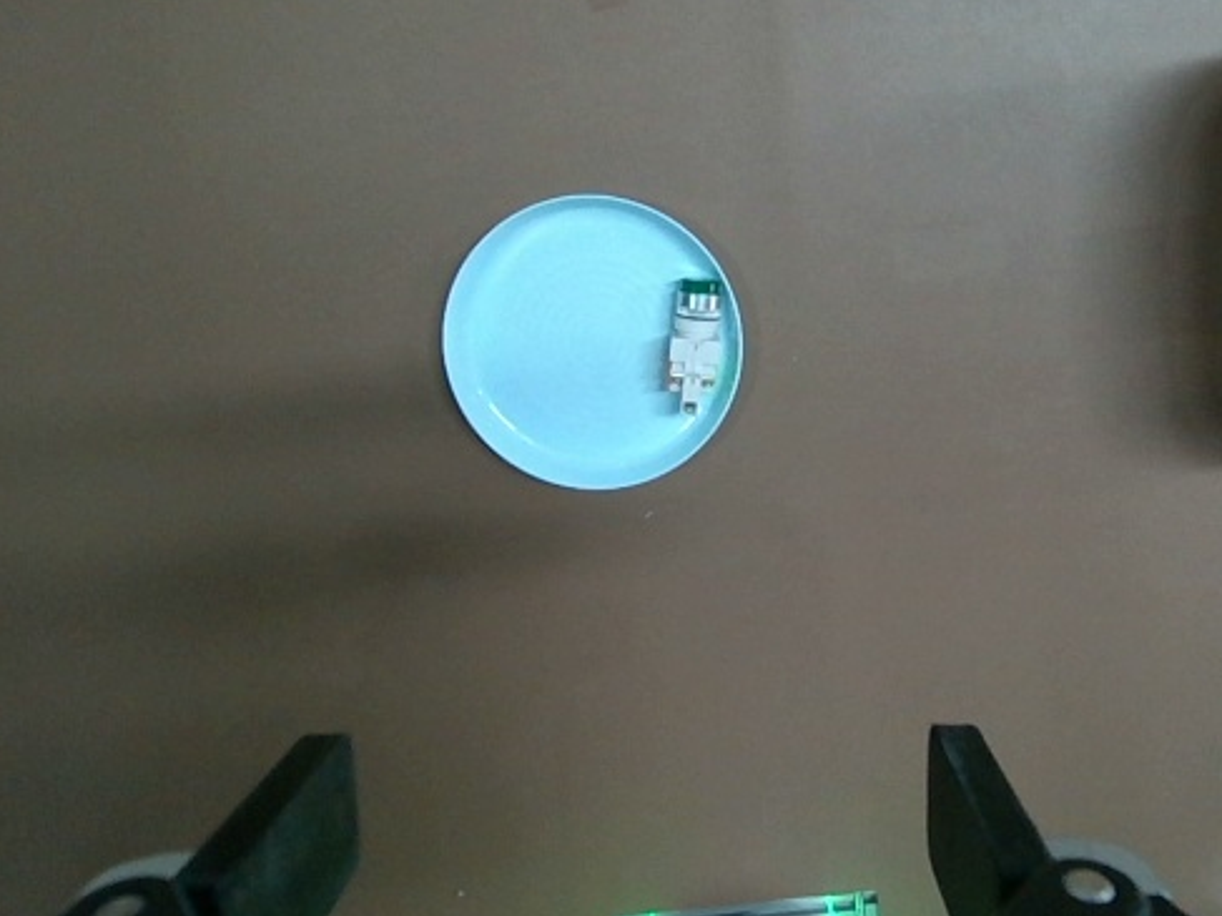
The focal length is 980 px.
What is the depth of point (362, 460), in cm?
63.4
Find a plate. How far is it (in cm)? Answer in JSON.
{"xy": [558, 312], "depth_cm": 60.9}
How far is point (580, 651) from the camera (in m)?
0.664
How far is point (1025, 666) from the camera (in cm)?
66.5
